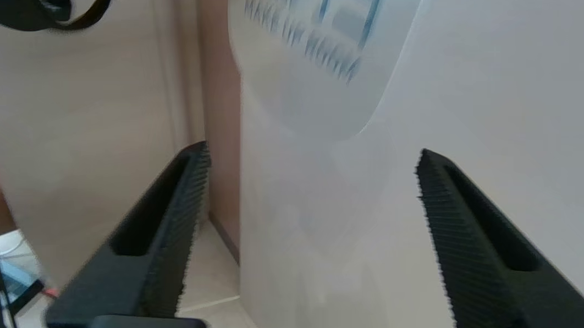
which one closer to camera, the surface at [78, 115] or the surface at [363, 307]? Between the surface at [78, 115] and the surface at [363, 307], the one that comes first in depth is the surface at [363, 307].
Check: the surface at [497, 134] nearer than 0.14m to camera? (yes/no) No.
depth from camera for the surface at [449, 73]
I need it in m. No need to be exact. From where the picture was taken, the surface at [449, 73] is about 0.27m away.
